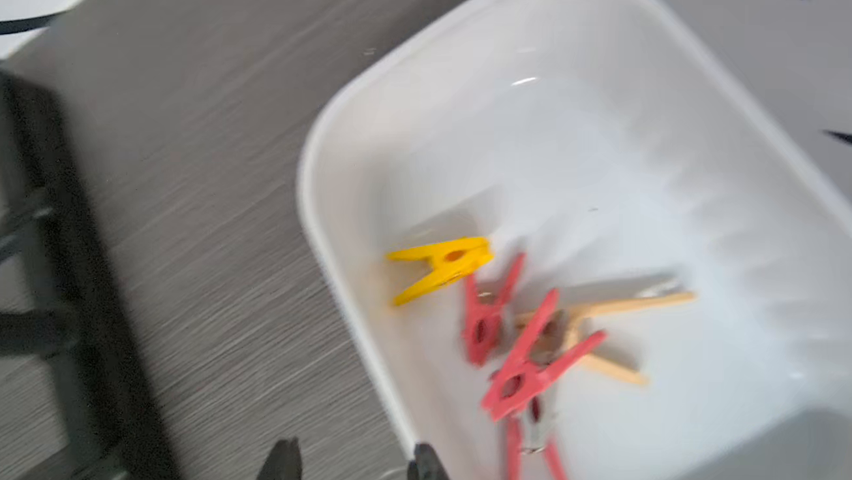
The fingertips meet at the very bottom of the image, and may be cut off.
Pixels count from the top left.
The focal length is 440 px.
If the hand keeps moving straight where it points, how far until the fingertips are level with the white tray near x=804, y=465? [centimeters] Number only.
5.0
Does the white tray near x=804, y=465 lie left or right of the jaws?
right
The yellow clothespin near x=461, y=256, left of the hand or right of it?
right
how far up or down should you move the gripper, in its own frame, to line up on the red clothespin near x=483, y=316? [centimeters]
down: 4.8
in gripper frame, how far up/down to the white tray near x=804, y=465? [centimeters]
down: 7.0
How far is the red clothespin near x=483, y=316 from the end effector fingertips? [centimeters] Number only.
12.8
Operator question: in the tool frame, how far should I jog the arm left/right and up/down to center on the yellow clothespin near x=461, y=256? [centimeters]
right: 4.5, down: 2.6
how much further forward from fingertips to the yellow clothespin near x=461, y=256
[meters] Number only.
0.120
